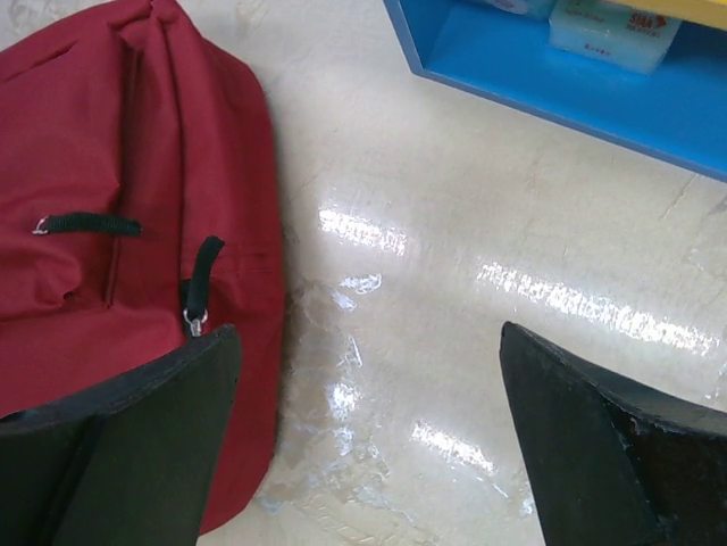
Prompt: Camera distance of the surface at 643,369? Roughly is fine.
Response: 279 mm

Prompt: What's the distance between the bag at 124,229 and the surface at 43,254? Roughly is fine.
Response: 41 mm

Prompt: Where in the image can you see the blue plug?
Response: not in view

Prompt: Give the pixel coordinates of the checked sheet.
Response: not in this picture

